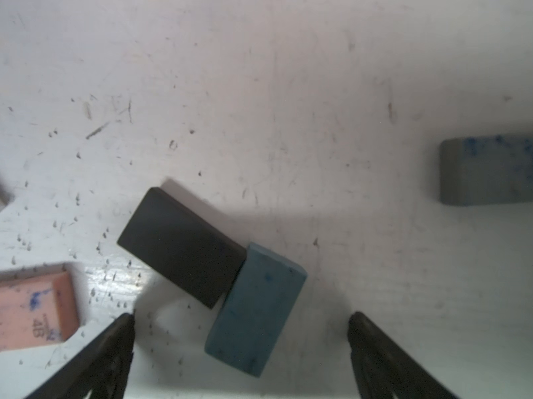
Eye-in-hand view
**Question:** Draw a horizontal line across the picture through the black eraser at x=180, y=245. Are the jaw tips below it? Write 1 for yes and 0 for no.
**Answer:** 1.

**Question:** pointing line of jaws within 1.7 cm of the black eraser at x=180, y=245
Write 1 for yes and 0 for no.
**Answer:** 0

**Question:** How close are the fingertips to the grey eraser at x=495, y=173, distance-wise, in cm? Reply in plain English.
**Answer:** 11.3 cm.

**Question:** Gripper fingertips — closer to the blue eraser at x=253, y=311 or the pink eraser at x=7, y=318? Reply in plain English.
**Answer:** It would be the blue eraser.

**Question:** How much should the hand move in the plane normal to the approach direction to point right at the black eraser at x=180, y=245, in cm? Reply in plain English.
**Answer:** The gripper should go 2.5 cm left and 3.3 cm up.

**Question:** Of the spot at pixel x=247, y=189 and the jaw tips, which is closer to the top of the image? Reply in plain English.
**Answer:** The spot at pixel x=247, y=189 is nearer the top of the image than the jaw tips.

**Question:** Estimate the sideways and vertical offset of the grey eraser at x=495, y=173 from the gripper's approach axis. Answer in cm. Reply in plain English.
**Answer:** Aligning the claw with the grey eraser at x=495, y=173 in the tool frame takes 9.6 cm right and 5.8 cm up.

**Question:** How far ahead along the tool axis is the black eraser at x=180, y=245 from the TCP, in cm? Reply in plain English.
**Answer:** Estimated 0.8 cm.

